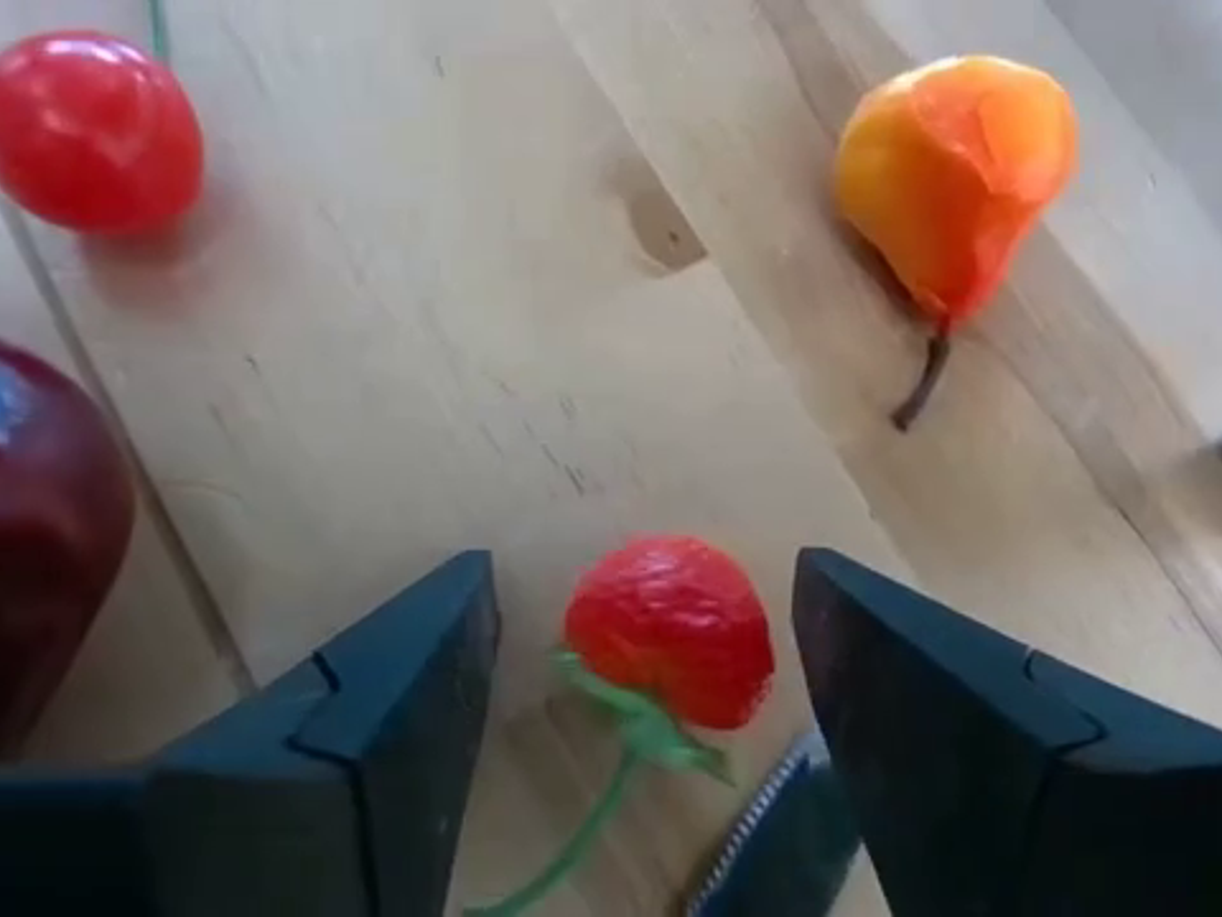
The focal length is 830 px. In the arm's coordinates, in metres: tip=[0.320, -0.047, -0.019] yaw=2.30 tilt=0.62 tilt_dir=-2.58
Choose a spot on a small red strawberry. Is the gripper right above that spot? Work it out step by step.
Small red strawberry: pixel (668, 627)
Where the gripper would land: (662, 599)
Gap right in the image ~ -0.003 m
Gap up in the image ~ -0.004 m
Image right, in the arm's axes = (cos(yaw), sin(yaw)) = (cos(2.30), sin(2.30)) = (-0.666, 0.746)
Image up, in the arm's axes = (-sin(yaw), cos(yaw)) = (-0.746, -0.666)
Move = gap right * image right + gap up * image up = -0.003 * (-0.666, 0.746) + (-0.004) * (-0.746, -0.666) = (0.005, 0.000) m
Target = tip + move = (0.320, -0.047) + (0.005, 0.000) = (0.325, -0.047) m
Distance to move = sqrt(0.005**2 + 0.000**2) = 0.005 m
Lined up (within 0.02 m)? 0.005 < 0.02, so yes
